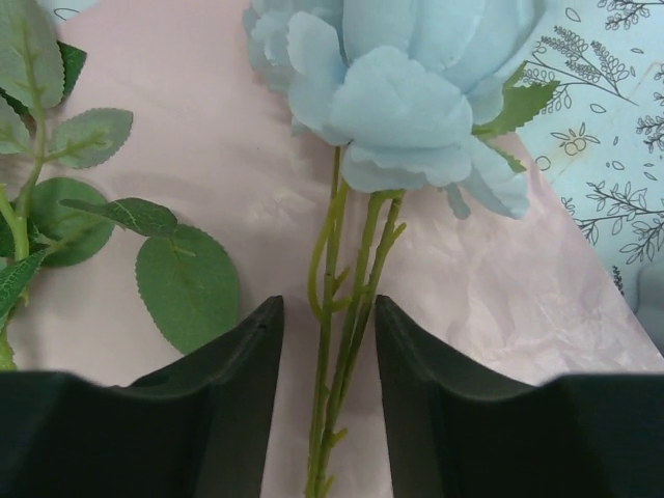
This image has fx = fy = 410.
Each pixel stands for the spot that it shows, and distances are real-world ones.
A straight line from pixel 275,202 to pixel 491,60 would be 3.4 in long.
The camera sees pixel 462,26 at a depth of 3.3 in.
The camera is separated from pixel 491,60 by 3.5 in.
